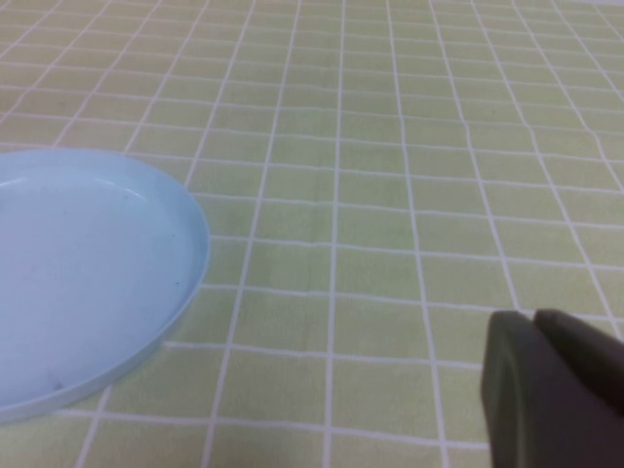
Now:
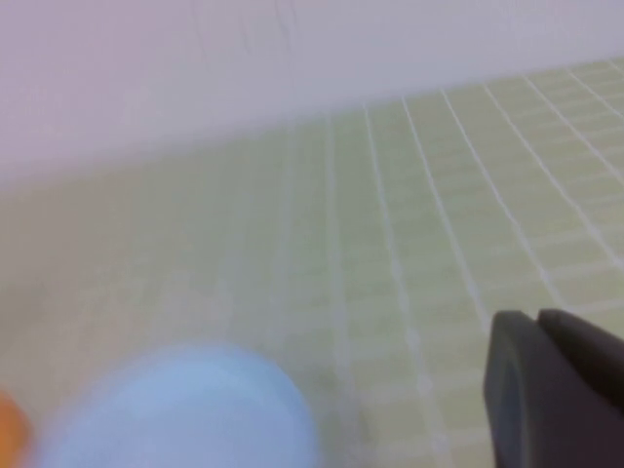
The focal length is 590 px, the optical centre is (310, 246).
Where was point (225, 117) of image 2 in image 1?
out of view
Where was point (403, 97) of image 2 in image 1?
out of view
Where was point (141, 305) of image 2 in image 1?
[50, 125]
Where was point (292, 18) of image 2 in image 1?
out of view
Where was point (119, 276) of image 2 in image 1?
[29, 89]
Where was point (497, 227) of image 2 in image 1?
[446, 133]
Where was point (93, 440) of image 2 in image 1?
out of view
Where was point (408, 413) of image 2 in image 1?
[320, 289]
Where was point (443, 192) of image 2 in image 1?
[399, 87]
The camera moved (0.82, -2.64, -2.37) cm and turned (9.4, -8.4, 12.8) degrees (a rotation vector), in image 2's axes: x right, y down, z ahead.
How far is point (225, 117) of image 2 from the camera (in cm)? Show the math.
Same point in image 1: out of view, so can't triangulate
Depth by eye ≈ 72.5 cm
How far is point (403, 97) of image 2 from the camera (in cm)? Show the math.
Same point in image 1: out of view, so can't triangulate
Depth by eye ≈ 74.4 cm
